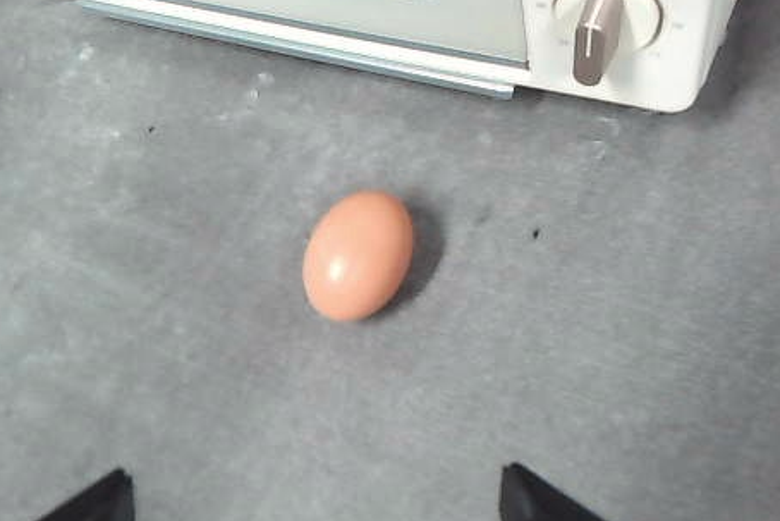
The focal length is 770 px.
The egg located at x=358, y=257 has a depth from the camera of 31.5 centimeters.
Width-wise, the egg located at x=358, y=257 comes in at 4.3 centimeters.
